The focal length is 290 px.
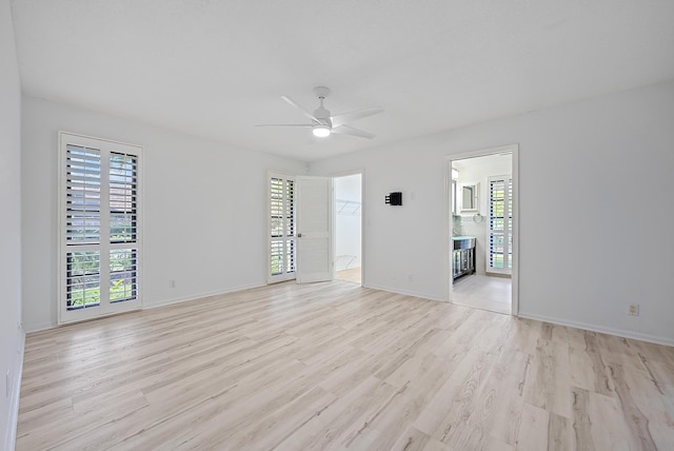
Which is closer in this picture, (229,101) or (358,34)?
(358,34)

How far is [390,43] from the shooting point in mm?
2158

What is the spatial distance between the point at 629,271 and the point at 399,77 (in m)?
3.05

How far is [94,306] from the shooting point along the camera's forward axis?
11.3ft

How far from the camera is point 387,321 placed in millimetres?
3387

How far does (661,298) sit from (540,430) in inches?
92.6

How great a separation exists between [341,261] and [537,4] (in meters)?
6.17

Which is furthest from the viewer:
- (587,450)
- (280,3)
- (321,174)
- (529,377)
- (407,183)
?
(321,174)

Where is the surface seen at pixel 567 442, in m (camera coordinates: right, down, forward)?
(1.24, 1.17, 1.54)

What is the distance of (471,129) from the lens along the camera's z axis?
396 centimetres

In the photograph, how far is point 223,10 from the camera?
1843 millimetres

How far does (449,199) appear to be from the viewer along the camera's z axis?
419cm

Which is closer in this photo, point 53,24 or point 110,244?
point 53,24

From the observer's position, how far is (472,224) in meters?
6.81

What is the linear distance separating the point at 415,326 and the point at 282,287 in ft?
8.79

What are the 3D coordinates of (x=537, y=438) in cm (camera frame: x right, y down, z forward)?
(110, 117, 157)

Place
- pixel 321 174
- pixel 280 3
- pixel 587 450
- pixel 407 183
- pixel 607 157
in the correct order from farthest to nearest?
pixel 321 174 > pixel 407 183 > pixel 607 157 > pixel 280 3 > pixel 587 450

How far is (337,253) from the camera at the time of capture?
7301 millimetres

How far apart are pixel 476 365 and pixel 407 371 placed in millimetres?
606

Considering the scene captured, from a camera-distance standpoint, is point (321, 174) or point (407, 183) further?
point (321, 174)

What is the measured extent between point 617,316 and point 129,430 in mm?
4339

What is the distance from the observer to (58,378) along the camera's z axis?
2176 millimetres

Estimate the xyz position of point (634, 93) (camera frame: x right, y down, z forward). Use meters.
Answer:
(3.01, -1.34, 2.89)
